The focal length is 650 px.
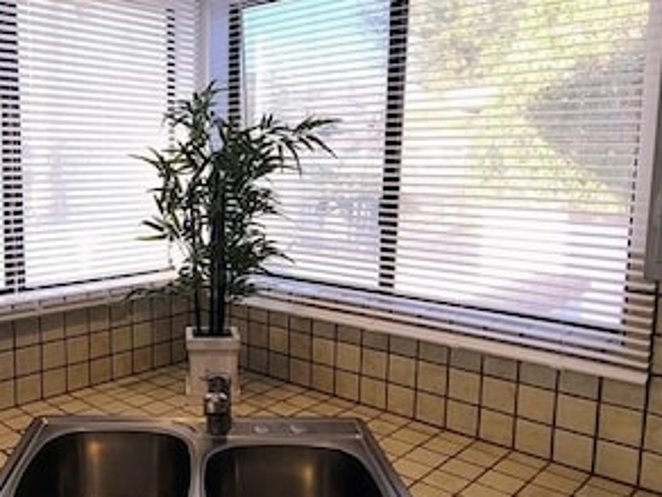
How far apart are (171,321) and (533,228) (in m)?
1.07

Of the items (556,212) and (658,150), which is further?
(556,212)

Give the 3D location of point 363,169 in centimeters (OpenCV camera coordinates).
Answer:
(7, -21, 182)

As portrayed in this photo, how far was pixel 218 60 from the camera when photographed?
202 centimetres

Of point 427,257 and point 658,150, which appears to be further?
point 427,257

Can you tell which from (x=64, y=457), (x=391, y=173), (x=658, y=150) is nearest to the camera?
(x=658, y=150)

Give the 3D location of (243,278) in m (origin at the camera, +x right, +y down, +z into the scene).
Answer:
(-0.24, 0.08, 1.71)

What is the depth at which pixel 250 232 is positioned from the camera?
173 centimetres

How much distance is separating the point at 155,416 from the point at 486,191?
3.20ft

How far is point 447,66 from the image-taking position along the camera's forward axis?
1.66 metres

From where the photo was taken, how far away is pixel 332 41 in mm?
1835

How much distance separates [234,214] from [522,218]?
67 centimetres

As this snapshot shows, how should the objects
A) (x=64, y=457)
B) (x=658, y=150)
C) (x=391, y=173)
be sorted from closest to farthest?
(x=658, y=150), (x=64, y=457), (x=391, y=173)

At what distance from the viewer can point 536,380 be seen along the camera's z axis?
159 cm

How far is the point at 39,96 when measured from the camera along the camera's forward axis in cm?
161

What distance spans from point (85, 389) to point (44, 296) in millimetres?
310

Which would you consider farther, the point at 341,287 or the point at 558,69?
the point at 341,287

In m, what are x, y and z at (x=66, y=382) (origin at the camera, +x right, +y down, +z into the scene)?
(-0.74, 0.38, 1.72)

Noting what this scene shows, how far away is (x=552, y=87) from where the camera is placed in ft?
5.03

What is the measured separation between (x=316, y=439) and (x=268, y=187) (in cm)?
72

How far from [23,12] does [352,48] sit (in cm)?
87

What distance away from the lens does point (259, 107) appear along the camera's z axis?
1976 mm

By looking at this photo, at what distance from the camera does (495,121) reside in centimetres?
160
